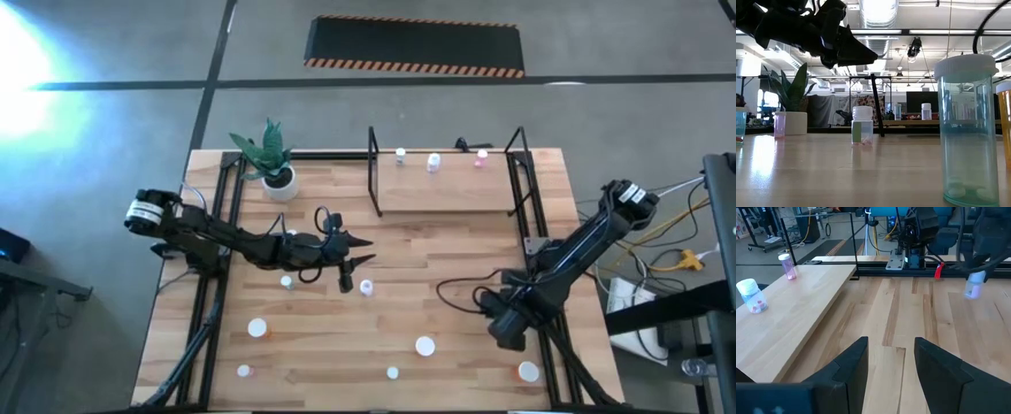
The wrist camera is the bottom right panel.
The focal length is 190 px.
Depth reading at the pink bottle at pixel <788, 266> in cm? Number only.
47.2
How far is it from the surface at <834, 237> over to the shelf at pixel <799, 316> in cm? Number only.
406.8
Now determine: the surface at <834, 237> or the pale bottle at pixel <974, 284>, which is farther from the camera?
surface at <834, 237>
